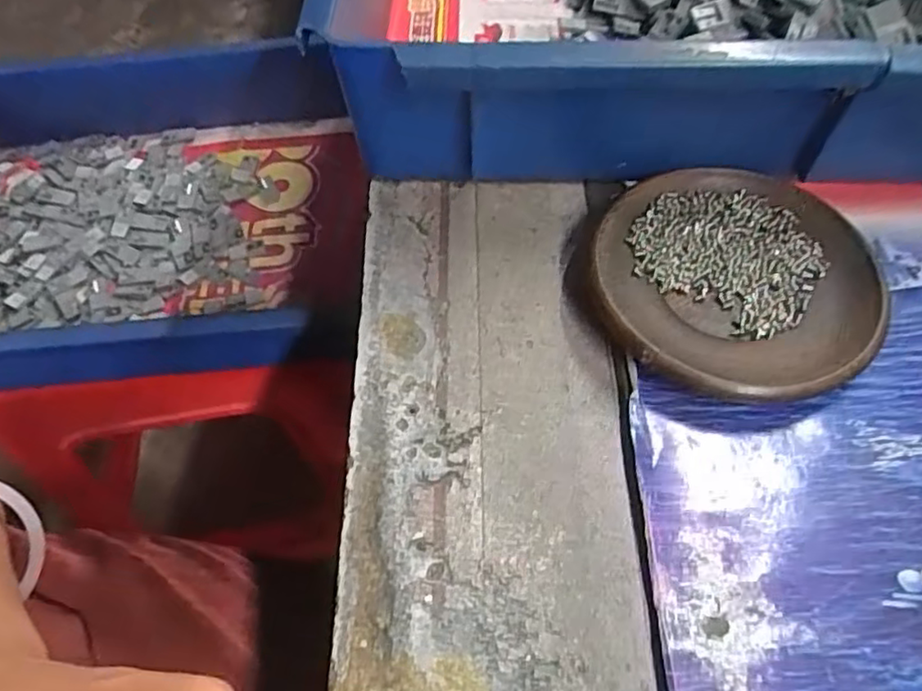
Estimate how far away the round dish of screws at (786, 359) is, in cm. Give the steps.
Edge pixels: (588, 283), (885, 283)
True span ≈ 12.1 cm
Apparent span = 885 - 588 = 297 px
Focal length ≈ 650 px
Distance = focal length × true span / apparent span = 650 × 12.1 / 297 = 26.5 cm
